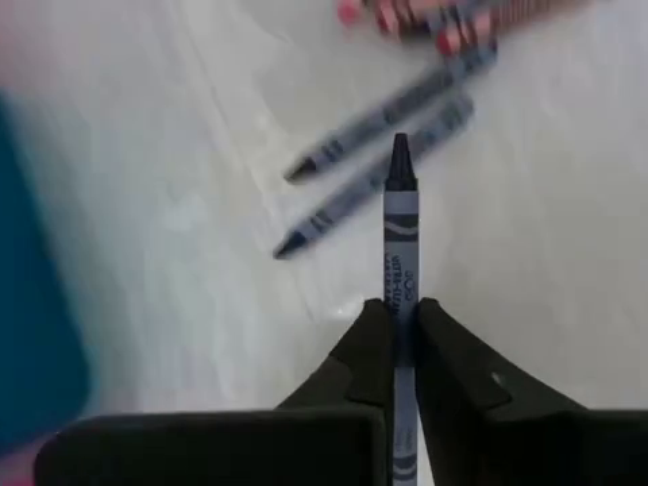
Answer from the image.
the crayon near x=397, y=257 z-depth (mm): 100
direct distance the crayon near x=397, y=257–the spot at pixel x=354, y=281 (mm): 78
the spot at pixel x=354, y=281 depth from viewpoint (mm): 177
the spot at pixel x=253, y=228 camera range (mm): 192
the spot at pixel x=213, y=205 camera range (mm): 199
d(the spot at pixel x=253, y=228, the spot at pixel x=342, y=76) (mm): 77
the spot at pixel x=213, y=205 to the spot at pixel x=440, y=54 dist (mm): 117
